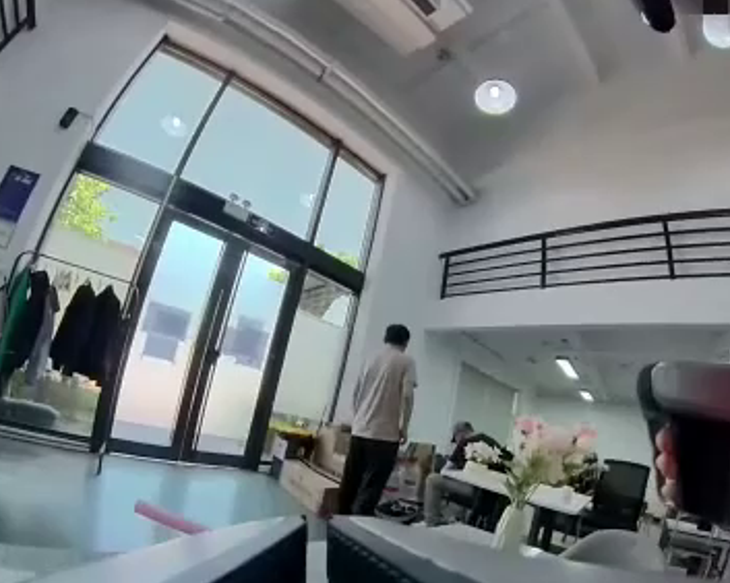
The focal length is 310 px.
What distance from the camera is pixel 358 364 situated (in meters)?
3.832

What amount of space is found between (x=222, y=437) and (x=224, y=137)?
336.9 centimetres

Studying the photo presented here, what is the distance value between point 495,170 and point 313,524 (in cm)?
569.1

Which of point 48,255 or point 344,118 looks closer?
point 48,255

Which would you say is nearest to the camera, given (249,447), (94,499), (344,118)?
(94,499)

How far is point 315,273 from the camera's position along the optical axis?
12.794ft

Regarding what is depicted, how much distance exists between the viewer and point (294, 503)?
2350mm

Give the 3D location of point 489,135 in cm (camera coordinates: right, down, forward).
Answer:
(213.2, -272.8, 522.7)

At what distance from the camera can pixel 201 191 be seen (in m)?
2.987

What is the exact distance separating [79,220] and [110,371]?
1408 mm

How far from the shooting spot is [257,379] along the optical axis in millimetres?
3158

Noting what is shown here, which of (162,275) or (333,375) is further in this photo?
(333,375)

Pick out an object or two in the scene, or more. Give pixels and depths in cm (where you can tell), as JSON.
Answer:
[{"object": "person", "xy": [385, 400], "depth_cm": 242.5}, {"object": "coat rack", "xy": [77, 340], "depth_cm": 168.1}, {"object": "mezzanine railing", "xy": [666, 247]}]

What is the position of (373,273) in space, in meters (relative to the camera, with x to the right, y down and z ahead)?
(0.112, -0.241, 4.275)

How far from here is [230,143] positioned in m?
3.374

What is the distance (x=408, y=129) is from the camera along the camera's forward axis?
4.426 m

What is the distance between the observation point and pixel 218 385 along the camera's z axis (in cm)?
284.5

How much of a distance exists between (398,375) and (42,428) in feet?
10.382
